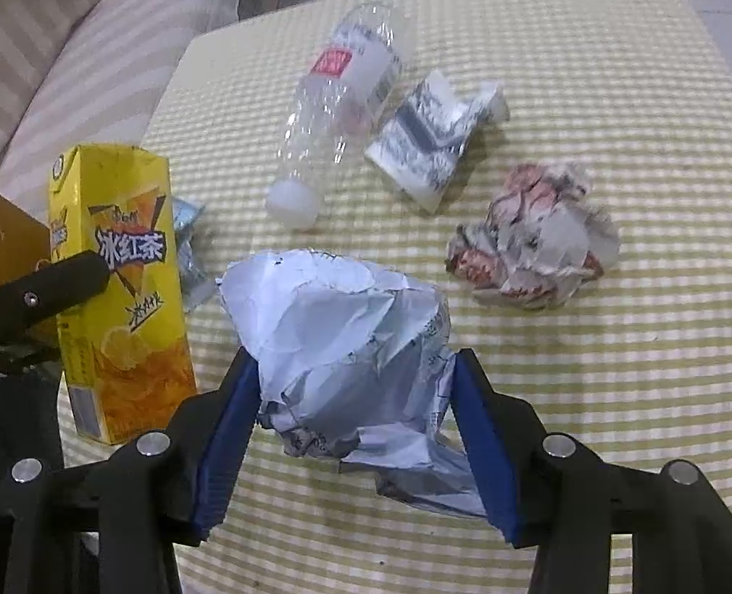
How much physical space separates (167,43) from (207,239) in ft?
1.676

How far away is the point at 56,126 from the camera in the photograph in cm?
64.4

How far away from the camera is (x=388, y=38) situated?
264 mm

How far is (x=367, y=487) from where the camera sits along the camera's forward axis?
21.6 centimetres

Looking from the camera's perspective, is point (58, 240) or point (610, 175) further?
point (610, 175)

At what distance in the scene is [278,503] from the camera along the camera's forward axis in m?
0.227

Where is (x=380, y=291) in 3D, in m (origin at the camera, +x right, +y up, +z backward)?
(0.004, 0.001, -0.111)

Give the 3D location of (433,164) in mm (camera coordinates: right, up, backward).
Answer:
(36, 69, -224)

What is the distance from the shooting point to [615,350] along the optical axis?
20.2 centimetres

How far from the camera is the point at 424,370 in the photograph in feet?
0.367

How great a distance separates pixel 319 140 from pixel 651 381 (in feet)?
0.752

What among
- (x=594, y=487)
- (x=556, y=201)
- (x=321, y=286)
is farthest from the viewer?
(x=556, y=201)

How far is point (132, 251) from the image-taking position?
0.176 m

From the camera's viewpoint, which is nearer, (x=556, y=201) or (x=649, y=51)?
(x=556, y=201)

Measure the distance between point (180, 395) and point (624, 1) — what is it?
0.438 meters

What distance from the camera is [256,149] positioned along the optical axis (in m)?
0.329

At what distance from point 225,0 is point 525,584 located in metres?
0.923
